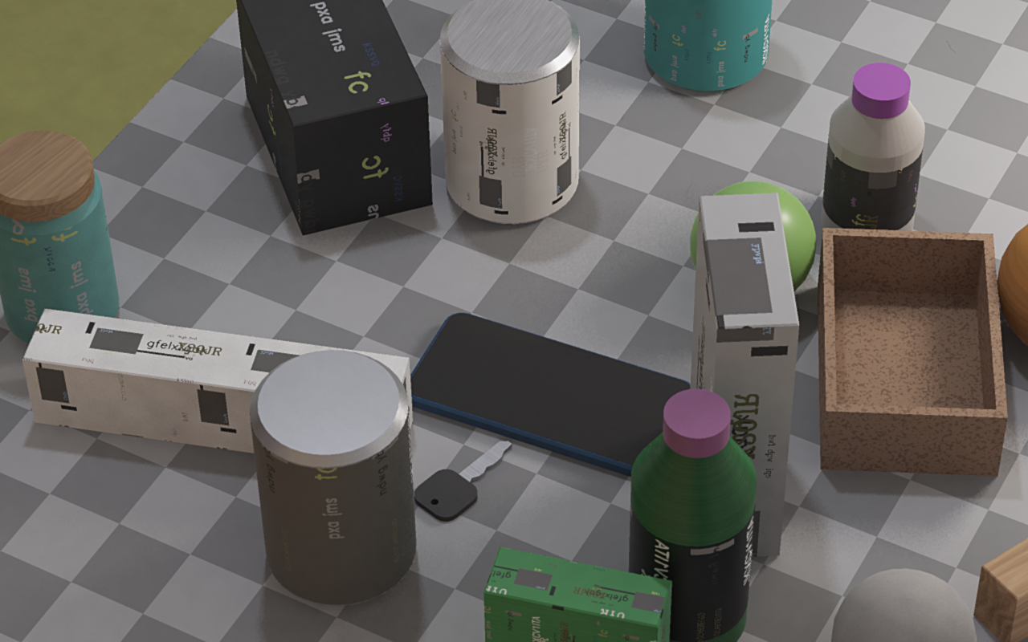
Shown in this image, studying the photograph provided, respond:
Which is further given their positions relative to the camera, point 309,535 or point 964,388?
point 964,388

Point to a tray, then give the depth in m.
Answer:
(910,352), 1.494 m

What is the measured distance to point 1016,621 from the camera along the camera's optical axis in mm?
1348

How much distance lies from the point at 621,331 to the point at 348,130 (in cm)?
18.1

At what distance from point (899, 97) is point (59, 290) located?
1.462 ft

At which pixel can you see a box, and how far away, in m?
[748, 339], 1.290 m

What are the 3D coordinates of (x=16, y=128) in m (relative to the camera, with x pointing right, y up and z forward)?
(-0.481, 0.186, 2.763)

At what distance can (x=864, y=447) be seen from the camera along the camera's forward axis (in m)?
1.43

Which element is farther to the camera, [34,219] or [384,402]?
[34,219]

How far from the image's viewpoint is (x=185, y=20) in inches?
113.10

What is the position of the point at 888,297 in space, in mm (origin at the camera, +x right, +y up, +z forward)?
(200, 13, 1522)

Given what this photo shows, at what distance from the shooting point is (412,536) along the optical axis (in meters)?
1.39

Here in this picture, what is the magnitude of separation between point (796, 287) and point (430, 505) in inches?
9.13

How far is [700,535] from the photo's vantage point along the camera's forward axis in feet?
4.24

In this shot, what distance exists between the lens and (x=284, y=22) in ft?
5.13

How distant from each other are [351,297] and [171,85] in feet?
0.68

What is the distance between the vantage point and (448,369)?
4.863ft

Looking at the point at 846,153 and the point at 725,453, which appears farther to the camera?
the point at 846,153

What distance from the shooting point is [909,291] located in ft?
5.00
